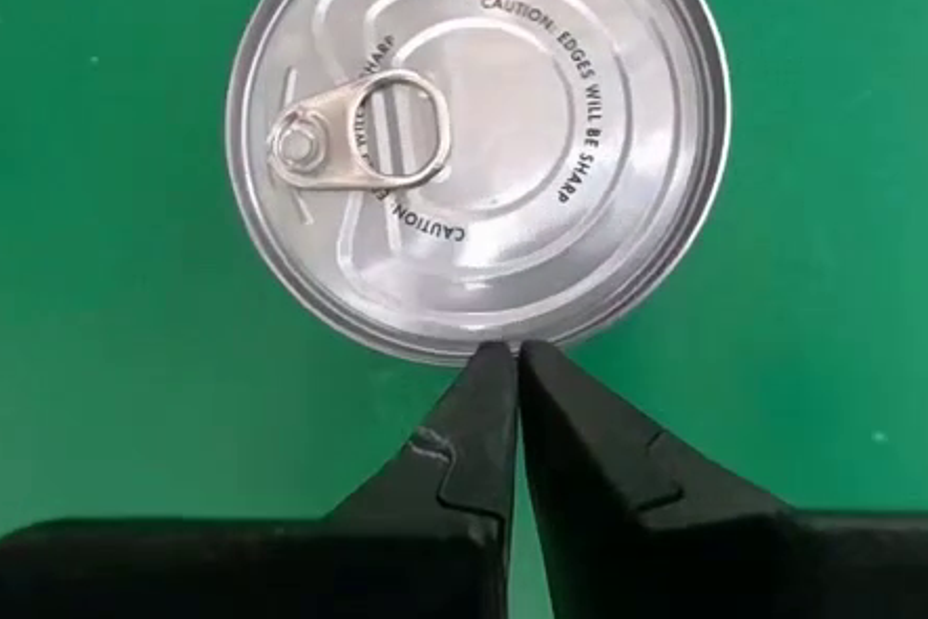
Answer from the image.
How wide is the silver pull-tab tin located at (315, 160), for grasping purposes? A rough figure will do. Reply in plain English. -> For the silver pull-tab tin located at (315, 160), the width is 0.02 metres.
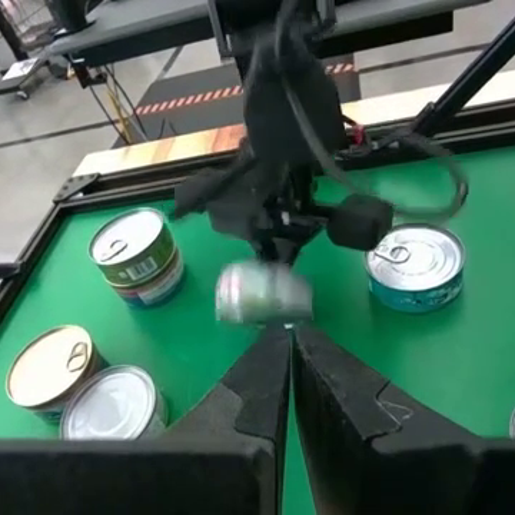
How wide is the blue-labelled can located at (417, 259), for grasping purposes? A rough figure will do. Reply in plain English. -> For the blue-labelled can located at (417, 259), the width is 0.08 metres.
